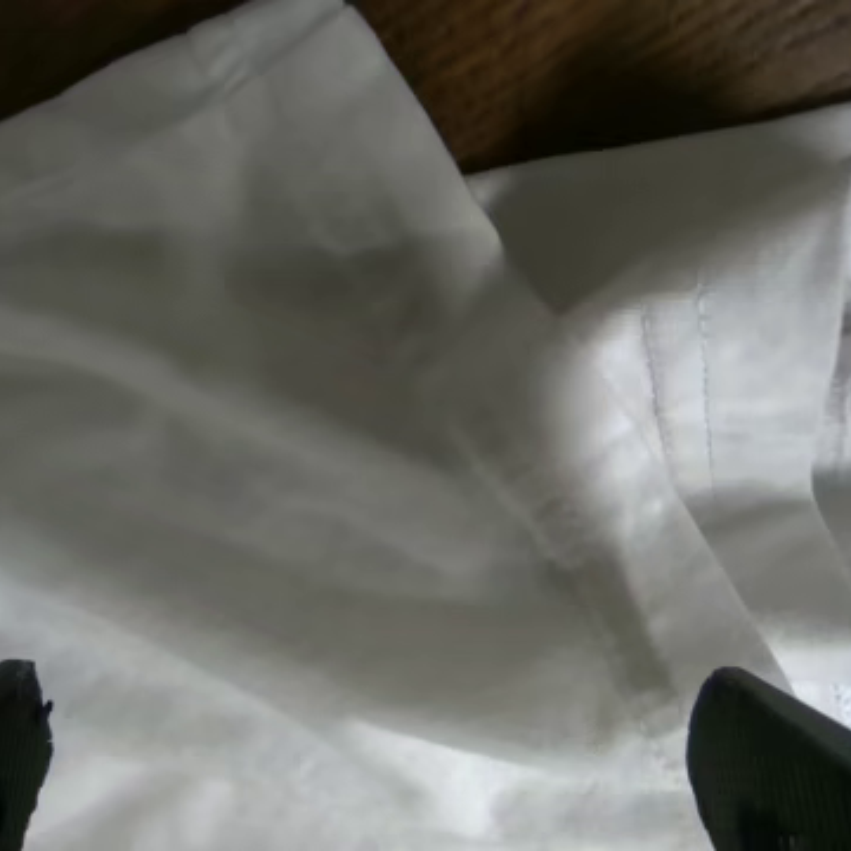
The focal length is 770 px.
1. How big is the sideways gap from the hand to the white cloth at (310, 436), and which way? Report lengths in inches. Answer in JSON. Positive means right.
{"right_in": -0.4}
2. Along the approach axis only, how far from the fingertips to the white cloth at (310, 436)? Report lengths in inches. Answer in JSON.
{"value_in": 2.0}
